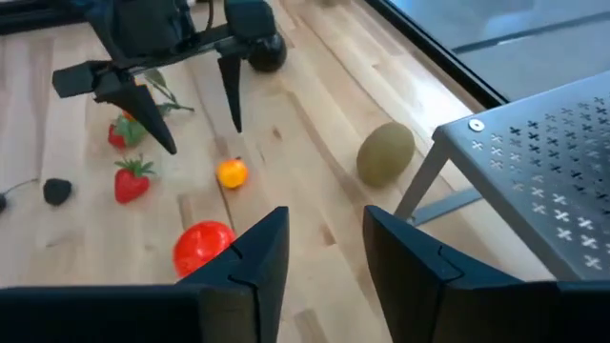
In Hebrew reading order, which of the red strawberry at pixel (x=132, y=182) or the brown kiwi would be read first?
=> the brown kiwi
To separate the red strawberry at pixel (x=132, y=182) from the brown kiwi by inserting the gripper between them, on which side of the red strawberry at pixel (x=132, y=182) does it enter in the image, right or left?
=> right
